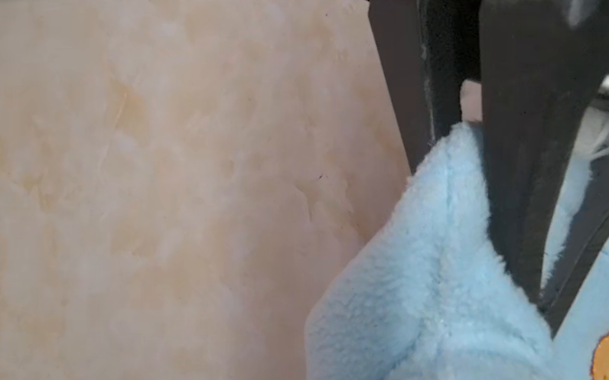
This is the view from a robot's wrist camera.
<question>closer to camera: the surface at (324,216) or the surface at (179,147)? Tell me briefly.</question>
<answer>The surface at (324,216) sits closer.</answer>
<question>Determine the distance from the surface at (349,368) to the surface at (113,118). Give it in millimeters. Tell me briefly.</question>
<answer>approx 370 mm</answer>
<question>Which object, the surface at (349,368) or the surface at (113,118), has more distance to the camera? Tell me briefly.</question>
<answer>The surface at (113,118) is further.</answer>
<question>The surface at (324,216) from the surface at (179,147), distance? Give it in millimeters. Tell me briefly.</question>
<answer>It comes to 128 mm.</answer>
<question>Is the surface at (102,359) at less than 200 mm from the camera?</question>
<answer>no</answer>
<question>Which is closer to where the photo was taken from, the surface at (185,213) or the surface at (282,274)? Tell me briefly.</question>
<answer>the surface at (282,274)</answer>
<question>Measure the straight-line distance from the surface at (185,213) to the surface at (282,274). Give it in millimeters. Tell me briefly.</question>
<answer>~87 mm</answer>
